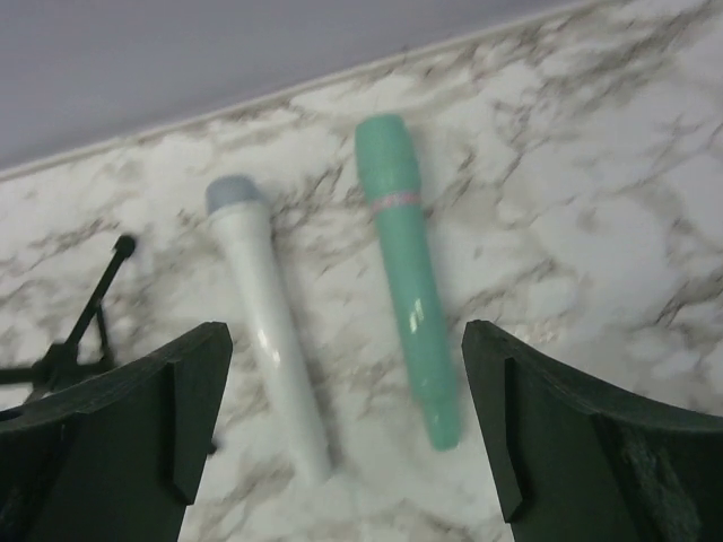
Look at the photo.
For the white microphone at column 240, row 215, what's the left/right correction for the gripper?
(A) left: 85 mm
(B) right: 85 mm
(A) left: 85 mm
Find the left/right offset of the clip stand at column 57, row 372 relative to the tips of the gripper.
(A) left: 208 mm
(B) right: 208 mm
(A) left: 208 mm
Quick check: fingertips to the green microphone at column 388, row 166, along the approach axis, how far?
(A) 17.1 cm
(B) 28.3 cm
(A) 17.1 cm
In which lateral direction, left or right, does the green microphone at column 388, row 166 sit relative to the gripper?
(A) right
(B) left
(A) right
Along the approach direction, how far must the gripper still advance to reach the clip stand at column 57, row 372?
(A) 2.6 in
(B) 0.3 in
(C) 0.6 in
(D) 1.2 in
(A) 2.6 in
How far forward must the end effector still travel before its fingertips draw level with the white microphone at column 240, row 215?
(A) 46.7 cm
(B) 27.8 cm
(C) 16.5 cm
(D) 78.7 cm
(C) 16.5 cm
